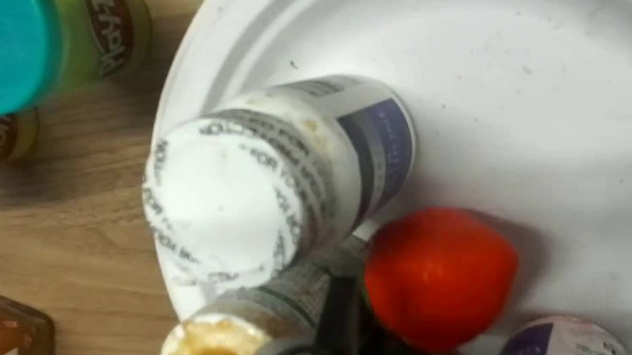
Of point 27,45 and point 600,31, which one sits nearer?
point 600,31

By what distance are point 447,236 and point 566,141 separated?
50mm

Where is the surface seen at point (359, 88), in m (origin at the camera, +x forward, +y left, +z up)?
(0.184, -0.013, 0.026)

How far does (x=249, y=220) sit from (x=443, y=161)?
87 millimetres

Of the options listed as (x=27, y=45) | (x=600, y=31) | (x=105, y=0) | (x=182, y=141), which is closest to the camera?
(x=182, y=141)

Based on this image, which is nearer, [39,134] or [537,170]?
[537,170]

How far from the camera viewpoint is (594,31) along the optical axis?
17.1cm

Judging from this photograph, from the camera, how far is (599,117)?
17.8 cm

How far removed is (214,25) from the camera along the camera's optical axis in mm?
204

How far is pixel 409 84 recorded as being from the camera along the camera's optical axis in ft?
0.66

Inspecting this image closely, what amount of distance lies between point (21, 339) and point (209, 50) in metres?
0.16

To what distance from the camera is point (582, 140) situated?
182 mm

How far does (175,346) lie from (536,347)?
0.10m

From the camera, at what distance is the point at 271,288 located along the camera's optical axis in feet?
0.57

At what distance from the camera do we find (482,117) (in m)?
0.19

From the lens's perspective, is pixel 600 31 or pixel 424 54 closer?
pixel 600 31

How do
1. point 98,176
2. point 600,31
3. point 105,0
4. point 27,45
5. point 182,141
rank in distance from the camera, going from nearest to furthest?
point 182,141 < point 600,31 < point 27,45 < point 105,0 < point 98,176

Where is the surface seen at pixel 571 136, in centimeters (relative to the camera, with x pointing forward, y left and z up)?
(18.3, -7.8, 1.3)

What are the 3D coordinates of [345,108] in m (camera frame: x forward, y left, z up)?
(0.163, -0.008, 0.018)

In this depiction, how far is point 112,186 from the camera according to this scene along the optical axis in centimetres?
26.1

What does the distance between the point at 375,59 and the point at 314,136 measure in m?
0.07

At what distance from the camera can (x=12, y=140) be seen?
25.7cm

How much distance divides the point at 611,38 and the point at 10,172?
23.9cm
